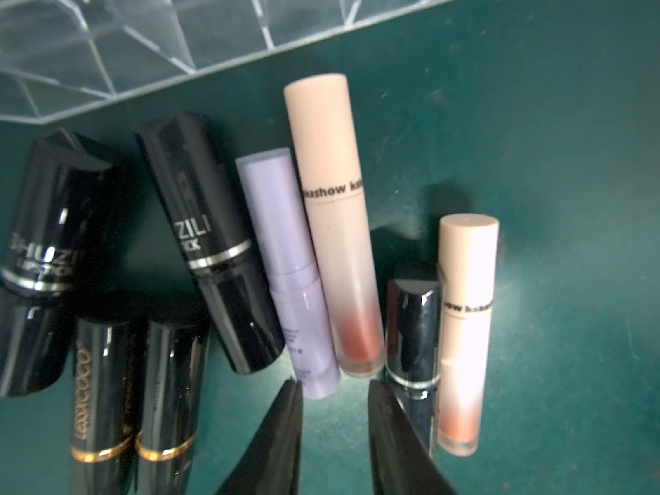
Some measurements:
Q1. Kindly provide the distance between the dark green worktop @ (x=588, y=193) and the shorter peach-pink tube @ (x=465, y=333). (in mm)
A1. 71 mm

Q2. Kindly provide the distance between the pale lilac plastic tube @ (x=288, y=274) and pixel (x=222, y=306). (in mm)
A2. 22 mm

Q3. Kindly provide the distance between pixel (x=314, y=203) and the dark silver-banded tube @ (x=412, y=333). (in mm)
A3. 52 mm

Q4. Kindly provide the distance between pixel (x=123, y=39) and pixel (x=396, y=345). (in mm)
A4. 120 mm

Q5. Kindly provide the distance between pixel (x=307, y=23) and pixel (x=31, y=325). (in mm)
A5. 115 mm

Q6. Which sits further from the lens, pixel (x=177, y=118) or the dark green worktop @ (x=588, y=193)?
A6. the dark green worktop @ (x=588, y=193)

